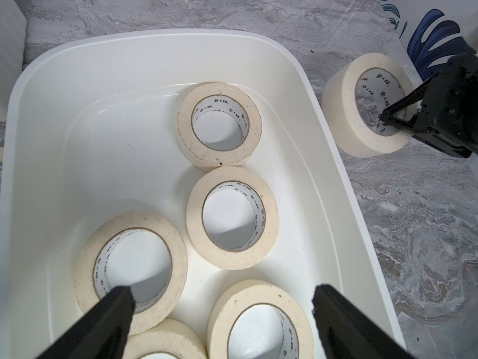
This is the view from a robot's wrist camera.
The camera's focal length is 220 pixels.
From the camera's own point of view, is the shallow off-white plastic storage box at (95,162) toward its right or left?
=> left
From the camera's view, which side of the tape roll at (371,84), right or left, is nearer to the gripper?
=> left
Reading the camera's view from left to right, is the gripper reached after the tape roll?
=> no
